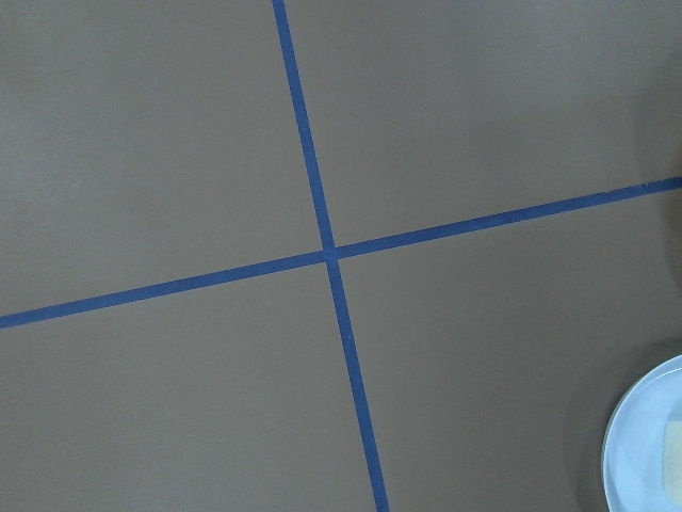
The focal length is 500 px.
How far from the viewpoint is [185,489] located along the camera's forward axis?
15.21 inches

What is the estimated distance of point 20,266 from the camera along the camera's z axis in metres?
0.404

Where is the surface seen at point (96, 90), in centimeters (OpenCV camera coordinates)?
(-20.7, -14.2, 41.7)

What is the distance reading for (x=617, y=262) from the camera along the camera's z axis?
1.318 ft

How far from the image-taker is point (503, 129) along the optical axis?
413 millimetres

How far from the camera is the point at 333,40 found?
0.420 meters

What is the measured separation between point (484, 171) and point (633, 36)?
0.575ft

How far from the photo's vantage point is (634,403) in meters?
0.386

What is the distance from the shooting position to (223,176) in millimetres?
410

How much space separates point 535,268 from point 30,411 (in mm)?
420

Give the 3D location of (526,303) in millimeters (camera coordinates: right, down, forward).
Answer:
(149, 36, 399)

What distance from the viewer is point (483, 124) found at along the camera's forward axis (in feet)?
1.355

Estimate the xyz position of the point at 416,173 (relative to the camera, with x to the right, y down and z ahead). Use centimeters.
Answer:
(6.2, -7.1, 40.9)

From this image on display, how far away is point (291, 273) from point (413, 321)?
0.106 m

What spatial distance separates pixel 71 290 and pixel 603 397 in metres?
0.434

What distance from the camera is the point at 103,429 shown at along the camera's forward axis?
0.391 metres

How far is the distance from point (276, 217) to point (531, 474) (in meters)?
0.286

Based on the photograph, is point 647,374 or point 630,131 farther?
point 630,131

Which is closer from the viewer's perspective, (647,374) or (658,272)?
(647,374)

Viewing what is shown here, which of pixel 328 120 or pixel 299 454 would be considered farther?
pixel 328 120

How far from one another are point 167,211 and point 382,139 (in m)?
0.186
